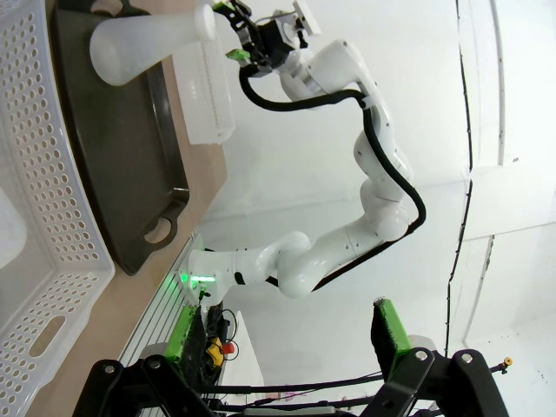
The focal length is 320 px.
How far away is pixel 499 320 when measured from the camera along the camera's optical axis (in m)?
2.093

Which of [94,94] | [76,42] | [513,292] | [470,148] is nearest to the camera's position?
[76,42]

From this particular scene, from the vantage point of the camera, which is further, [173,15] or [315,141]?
[315,141]

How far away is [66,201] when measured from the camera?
0.246m

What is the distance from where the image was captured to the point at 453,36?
3.884 ft

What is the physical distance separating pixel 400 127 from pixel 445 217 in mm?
620

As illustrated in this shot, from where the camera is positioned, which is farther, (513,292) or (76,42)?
(513,292)

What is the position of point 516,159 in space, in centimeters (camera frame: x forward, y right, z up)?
(141.7, 135.7, 30.2)

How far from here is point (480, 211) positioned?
5.279ft

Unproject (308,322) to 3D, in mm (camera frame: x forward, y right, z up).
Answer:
(2121, 216, -775)

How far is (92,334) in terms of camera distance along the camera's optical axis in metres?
0.315

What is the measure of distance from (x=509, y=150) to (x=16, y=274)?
1978 mm

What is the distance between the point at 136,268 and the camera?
411 millimetres

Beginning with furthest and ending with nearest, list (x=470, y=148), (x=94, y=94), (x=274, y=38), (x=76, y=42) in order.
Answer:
1. (x=470, y=148)
2. (x=274, y=38)
3. (x=94, y=94)
4. (x=76, y=42)

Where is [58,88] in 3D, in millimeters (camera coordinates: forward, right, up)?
(285, -256, 145)

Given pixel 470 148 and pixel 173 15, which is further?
pixel 470 148

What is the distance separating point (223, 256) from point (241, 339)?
57.7 centimetres

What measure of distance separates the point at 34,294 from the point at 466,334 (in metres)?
2.835

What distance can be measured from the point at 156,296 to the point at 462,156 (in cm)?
157.2

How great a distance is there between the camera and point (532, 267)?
178.9 centimetres

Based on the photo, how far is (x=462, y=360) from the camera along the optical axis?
0.276 feet

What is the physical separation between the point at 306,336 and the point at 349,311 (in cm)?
39.0

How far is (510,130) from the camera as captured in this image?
1.347 metres
